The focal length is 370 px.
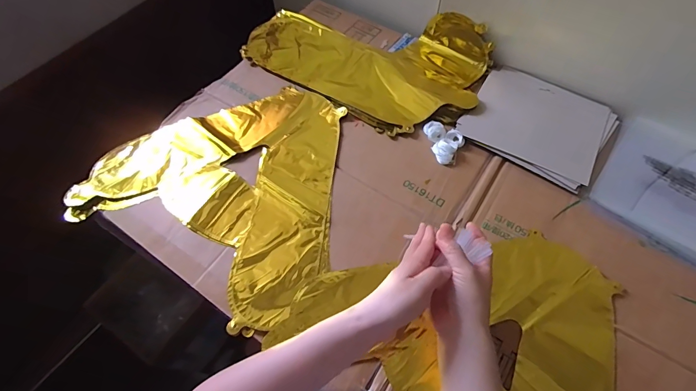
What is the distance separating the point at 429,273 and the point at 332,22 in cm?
57.5

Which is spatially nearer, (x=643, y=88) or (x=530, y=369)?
(x=530, y=369)

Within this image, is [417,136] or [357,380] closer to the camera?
[357,380]

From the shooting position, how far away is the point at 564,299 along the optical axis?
442 millimetres

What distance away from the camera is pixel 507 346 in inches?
16.80

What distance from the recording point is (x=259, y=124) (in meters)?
0.589

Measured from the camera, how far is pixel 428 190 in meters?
0.530

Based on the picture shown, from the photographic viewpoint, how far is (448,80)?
2.047ft

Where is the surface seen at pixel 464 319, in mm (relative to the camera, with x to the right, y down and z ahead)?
(114, 121, 357)

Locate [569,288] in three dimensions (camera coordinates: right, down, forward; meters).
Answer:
(0.270, 0.114, 0.448)

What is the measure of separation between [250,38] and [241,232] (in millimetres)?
392

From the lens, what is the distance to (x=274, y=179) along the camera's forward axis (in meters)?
0.538

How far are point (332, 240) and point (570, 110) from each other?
0.439m

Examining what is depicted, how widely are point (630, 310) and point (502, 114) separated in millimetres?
322

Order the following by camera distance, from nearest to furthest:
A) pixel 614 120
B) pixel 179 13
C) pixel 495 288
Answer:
pixel 495 288 < pixel 614 120 < pixel 179 13

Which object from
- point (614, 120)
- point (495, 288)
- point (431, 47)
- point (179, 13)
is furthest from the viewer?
point (179, 13)

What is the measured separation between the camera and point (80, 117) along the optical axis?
35.38 inches

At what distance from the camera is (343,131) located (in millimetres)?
584

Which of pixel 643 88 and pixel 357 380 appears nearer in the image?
pixel 357 380

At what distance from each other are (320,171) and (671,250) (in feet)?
1.591

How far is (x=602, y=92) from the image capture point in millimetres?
615

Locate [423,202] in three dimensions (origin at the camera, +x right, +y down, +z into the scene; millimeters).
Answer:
(108, 10, 523)

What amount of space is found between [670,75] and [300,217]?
60.0cm
